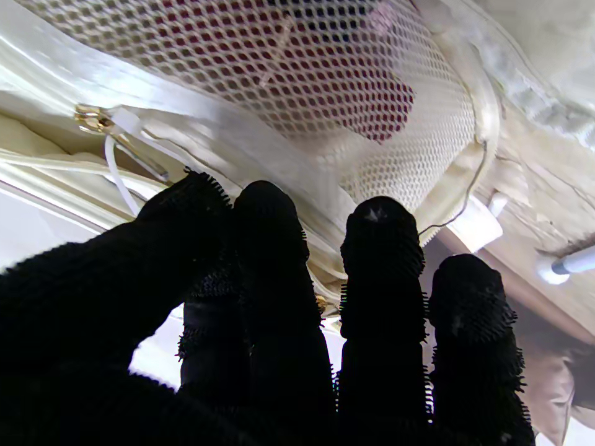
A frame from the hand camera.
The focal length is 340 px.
Q1. From where this photo was taken, how far away is point (489, 192)? A rough figure will do.
A1. About 10 inches

Q2. Which one is closer to the lens, point (522, 295) or point (520, 121), in this image?
A2. Point (520, 121)

Q3. Need to know if point (508, 147) is further from the camera than point (559, 323). Yes or no?
A3. No

Q4. Now determine: point (556, 195) or point (5, 222), which is farther from the camera?
A4. Point (5, 222)

Q5. how far between point (5, 222) and point (508, 147)
A rough figure will do.
A5. About 24 inches

